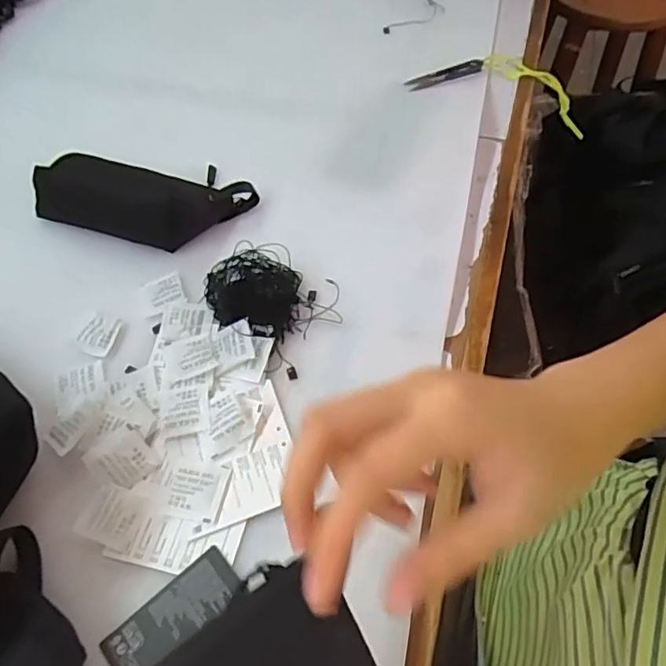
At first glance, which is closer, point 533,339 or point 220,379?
point 220,379

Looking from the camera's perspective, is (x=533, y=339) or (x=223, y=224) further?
(x=533, y=339)

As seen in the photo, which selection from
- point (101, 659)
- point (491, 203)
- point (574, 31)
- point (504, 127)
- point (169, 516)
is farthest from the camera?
point (574, 31)

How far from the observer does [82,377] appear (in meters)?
0.455

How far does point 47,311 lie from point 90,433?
0.495 ft

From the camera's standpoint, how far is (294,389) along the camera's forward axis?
1.472ft

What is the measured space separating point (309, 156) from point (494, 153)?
198mm

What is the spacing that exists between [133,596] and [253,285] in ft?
0.819

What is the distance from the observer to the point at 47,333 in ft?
1.589

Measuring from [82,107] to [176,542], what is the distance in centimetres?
56.0

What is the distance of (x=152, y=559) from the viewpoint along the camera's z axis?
1.250 feet

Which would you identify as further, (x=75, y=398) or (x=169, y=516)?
(x=75, y=398)

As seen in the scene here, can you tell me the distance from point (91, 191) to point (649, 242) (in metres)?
0.682

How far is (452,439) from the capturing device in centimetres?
19.5

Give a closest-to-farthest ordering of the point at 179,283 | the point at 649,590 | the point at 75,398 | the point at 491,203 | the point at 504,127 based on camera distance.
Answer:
the point at 649,590, the point at 75,398, the point at 179,283, the point at 491,203, the point at 504,127

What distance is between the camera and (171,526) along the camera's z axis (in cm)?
39.1

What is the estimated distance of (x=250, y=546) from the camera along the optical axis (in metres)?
0.382

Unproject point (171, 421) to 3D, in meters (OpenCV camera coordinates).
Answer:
(-0.122, 0.067, 0.425)

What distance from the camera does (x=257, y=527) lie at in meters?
0.389

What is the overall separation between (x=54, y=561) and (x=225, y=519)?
114mm

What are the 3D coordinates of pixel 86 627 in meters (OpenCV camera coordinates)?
(-0.157, 0.188, 0.359)

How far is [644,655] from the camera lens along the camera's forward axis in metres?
0.254

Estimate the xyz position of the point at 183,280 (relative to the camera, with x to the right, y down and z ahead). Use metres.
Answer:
(-0.134, -0.047, 0.505)
